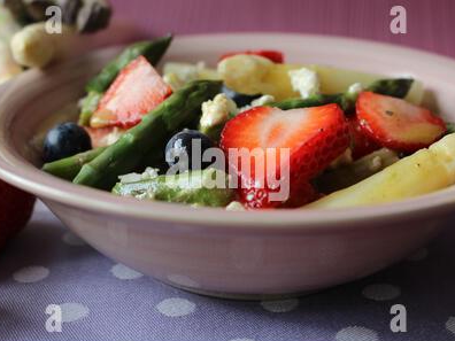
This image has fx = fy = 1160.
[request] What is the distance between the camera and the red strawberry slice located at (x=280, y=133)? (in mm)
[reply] About 336 mm from the camera.
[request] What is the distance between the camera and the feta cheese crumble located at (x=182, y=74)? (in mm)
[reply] About 404 mm from the camera.
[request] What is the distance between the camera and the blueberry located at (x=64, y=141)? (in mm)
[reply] About 368 mm from the camera.
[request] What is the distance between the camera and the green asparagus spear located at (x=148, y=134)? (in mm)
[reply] About 356 mm from the camera.
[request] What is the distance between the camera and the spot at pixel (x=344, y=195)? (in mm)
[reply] About 326 mm from the camera.
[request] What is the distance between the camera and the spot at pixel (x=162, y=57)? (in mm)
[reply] About 436 mm from the camera.
